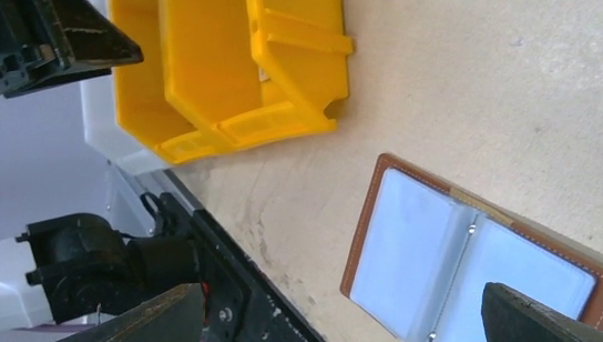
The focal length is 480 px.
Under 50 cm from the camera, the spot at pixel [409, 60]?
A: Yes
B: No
A
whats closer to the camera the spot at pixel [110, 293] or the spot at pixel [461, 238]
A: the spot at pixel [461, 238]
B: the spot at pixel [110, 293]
A
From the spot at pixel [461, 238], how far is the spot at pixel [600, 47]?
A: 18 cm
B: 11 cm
B
